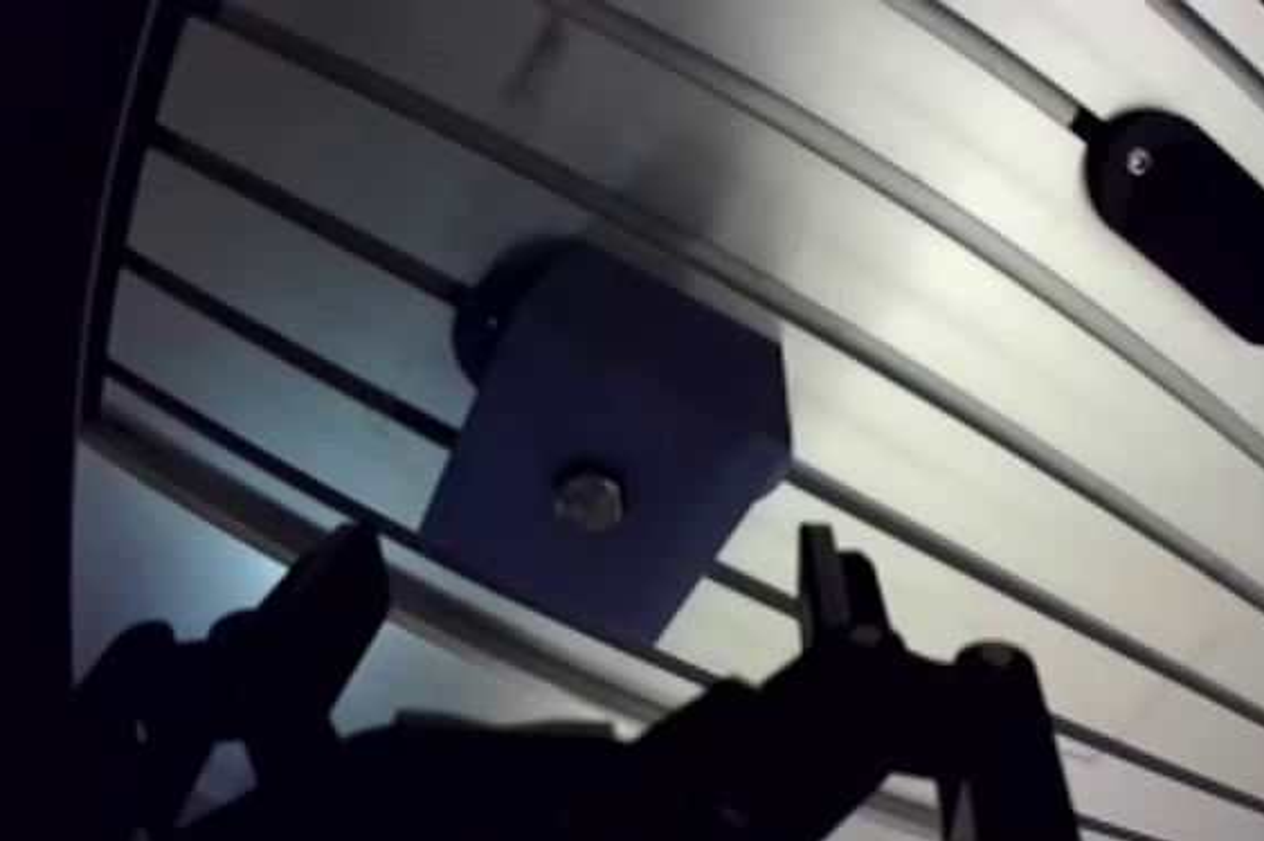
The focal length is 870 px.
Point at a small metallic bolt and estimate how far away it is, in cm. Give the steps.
Pixel: (588, 491)
Edge pixels: (556, 501), (621, 501)
Span in the image = 621 - 556 = 65 px
True span ≈ 1.7 cm
Distance = focal length · true span / span in the image = 870 · 1.7 / 65 = 22.8 cm
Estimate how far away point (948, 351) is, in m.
0.274
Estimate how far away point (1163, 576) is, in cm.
31.6
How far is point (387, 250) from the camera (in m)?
0.265
